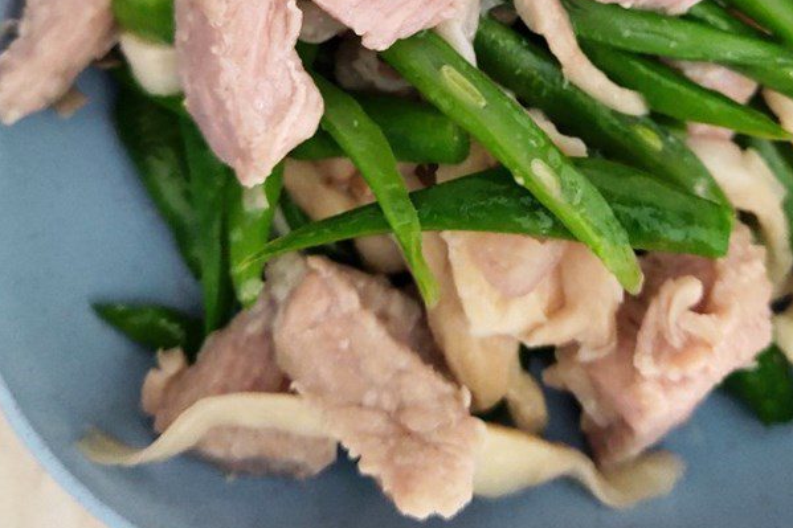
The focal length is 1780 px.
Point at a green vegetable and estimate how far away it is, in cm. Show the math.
Location: (528, 217)
Endpoints: (258, 257), (723, 209)
Span in pixels = sqrt((723 - 258)^2 + (257 - 209)^2) = 467 px
Physical span ≈ 6.3 cm
Distance = focal length * physical span / span in pixels = 1780 * 6.3 / 467 = 24.0 cm
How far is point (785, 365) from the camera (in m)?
0.267
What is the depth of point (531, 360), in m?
0.267
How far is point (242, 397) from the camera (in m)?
0.244
